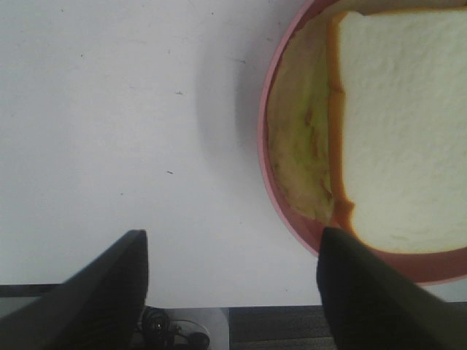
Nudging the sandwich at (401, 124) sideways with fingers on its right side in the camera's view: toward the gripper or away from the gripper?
toward the gripper
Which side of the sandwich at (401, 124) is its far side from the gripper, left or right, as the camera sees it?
right
